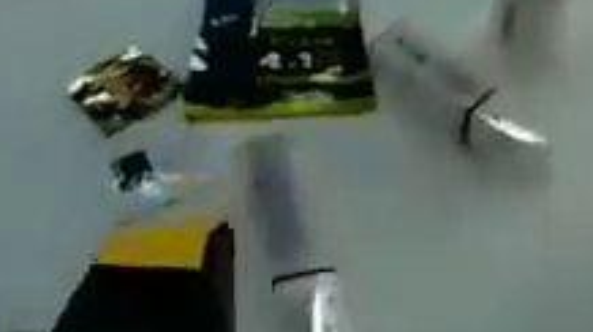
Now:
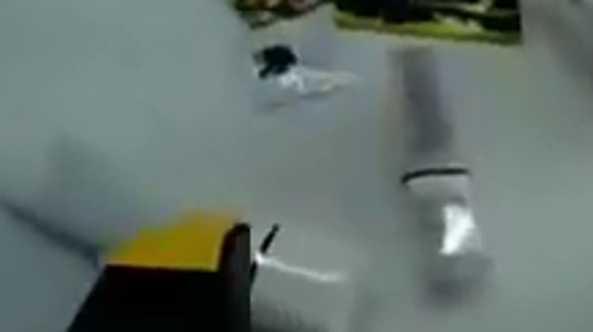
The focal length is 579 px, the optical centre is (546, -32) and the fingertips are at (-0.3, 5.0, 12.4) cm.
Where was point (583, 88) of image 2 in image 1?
[443, 148]
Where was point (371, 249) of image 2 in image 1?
out of view
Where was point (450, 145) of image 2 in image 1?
[311, 243]
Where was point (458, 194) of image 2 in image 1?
[326, 295]
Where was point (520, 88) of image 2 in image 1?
[380, 159]
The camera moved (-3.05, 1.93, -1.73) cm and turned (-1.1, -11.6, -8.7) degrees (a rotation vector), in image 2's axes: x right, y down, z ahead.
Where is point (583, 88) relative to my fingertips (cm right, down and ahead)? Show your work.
Match in image 1: (443, 148)
Lens distortion: too large to triangulate
Estimated depth ≈ 33.4 cm
Right of the camera ≈ 2.2 cm
Down from the camera ≈ 7.1 cm
From the fingertips = (right, down, depth) − fingertips = (2.2, 7.1, 33.4) − (-0.3, 5.0, 12.4) = (2.5, 2.1, 21.0) cm
Between the fingers? no
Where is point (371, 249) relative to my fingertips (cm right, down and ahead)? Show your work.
Match in image 1: out of view, so can't triangulate
Estimated depth ≈ 22.1 cm
Right of the camera ≈ -7.6 cm
Down from the camera ≈ 12.1 cm
From the fingertips = (right, down, depth) − fingertips = (-7.6, 12.1, 22.1) − (-0.3, 5.0, 12.4) = (-7.3, 7.1, 9.7) cm
Between the fingers? no
